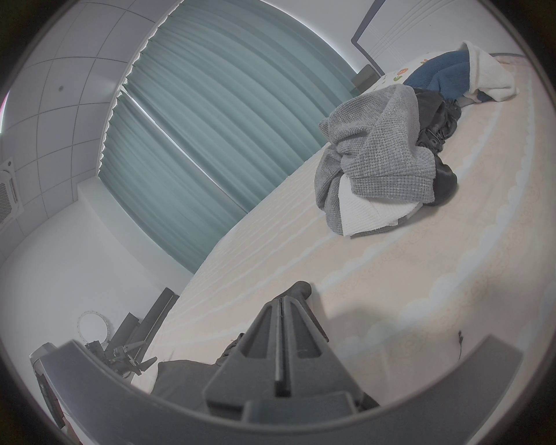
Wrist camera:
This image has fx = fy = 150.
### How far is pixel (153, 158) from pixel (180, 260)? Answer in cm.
Looks like 154.7 cm.

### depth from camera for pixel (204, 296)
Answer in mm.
It's roughly 490 mm from the lens.

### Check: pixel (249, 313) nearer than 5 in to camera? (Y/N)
N.

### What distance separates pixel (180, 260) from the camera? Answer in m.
2.094 m, roughly.

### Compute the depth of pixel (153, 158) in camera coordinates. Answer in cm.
Estimated at 135.0 cm.

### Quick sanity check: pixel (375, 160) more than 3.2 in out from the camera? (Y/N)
Y.

